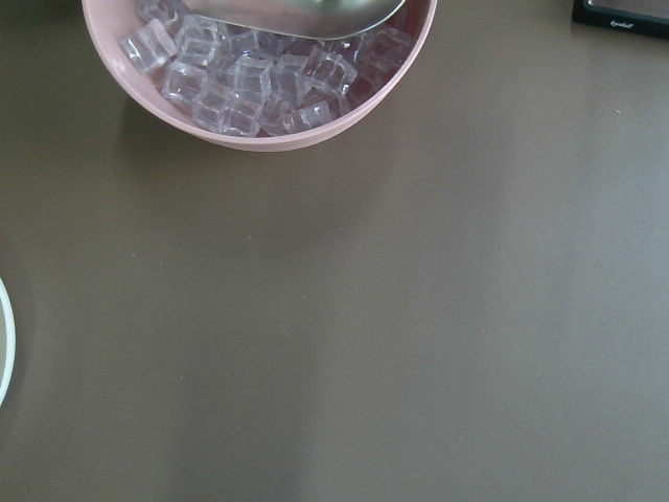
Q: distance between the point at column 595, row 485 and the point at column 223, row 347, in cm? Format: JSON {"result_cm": 26.9}
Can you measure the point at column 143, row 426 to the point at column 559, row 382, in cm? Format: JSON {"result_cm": 28.7}
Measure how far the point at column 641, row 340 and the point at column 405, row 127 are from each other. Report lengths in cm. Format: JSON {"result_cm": 22.2}
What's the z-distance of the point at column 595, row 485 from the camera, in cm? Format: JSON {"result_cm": 32.3}
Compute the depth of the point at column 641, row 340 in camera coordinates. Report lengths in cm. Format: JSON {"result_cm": 33.4}
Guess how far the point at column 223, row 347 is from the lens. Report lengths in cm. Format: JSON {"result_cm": 33.6}
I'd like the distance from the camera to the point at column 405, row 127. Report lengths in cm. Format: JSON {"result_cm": 35.1}
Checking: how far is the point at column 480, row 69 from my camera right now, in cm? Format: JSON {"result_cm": 35.6}
